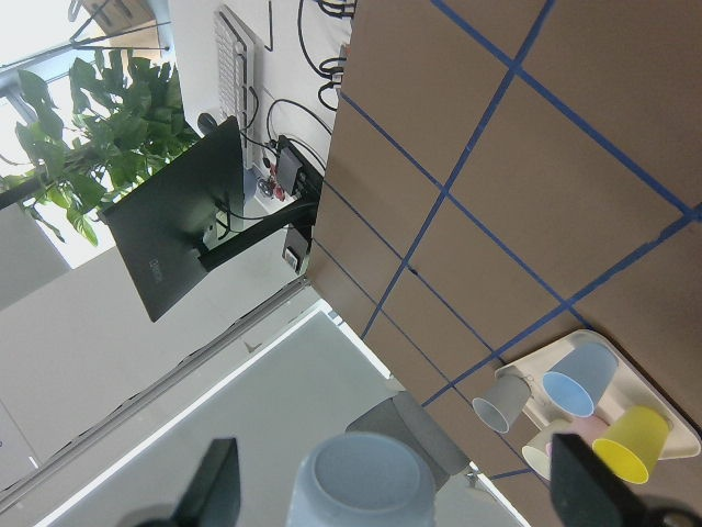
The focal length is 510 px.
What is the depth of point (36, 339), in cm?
232.1
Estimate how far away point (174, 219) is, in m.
1.022
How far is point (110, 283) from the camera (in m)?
2.485
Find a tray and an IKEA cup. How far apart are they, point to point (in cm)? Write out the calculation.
Tray: pixel (630, 389), depth ≈ 70.8 cm
IKEA cup: pixel (578, 379), depth ≈ 66.0 cm
Offset in the image plane ≈ 9.7 cm
Depth offset = 70.8 − 66.0 = 4.8 cm
Straight-line distance = √(offset in the image plane² + depth offset²) = √(9.7² + 4.8²) = 10.8 cm
